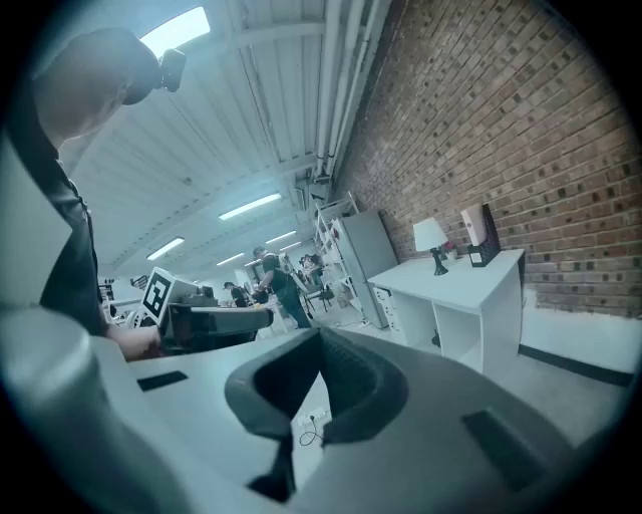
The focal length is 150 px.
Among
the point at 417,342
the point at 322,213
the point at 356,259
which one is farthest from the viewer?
the point at 322,213

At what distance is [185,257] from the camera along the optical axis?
3.58m

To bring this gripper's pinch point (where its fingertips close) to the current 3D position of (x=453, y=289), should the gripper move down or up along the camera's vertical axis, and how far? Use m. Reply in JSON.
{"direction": "down", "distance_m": 0.103}

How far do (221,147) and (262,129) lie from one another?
1.826ft

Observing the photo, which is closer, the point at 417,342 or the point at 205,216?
the point at 417,342

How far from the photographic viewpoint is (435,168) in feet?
2.77

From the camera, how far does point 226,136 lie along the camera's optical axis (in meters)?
1.32

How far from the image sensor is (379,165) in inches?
56.68

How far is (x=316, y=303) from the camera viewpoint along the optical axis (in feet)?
12.80

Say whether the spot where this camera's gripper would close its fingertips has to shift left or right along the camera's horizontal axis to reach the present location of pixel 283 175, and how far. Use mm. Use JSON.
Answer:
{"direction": "left", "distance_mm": 616}

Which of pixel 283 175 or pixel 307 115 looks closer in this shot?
pixel 307 115

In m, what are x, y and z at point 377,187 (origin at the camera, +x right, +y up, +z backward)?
(0.681, 0.831, -1.671)

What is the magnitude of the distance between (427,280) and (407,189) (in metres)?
0.88

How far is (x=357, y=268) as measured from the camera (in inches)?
70.24

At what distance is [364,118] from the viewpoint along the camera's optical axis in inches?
49.37

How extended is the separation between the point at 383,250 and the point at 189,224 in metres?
3.61

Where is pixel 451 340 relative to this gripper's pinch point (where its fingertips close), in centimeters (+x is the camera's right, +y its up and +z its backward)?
(81.0, -46.6, -58.0)

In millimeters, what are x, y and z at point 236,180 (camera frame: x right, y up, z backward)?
(-1404, 1263, -2172)

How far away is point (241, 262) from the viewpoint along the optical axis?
393.1cm

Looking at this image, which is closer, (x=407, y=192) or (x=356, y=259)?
(x=407, y=192)

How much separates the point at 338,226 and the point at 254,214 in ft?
8.76

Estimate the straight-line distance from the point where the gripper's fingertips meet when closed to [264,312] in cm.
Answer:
14.4

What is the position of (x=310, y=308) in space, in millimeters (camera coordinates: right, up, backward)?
(-272, -1353, -3793)

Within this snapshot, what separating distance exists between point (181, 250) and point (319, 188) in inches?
158.08

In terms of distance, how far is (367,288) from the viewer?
1.71m

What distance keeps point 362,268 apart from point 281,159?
208.9 cm

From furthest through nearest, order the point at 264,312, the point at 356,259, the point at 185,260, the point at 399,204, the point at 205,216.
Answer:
the point at 185,260, the point at 205,216, the point at 356,259, the point at 399,204, the point at 264,312
